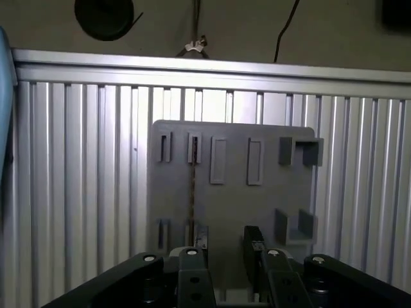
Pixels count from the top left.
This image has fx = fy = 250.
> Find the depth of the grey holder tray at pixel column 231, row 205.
322 mm
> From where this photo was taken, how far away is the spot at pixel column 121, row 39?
1069 mm
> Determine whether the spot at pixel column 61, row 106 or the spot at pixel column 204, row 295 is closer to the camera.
The spot at pixel column 204, row 295
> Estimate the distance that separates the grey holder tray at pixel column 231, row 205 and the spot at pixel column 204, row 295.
244 mm
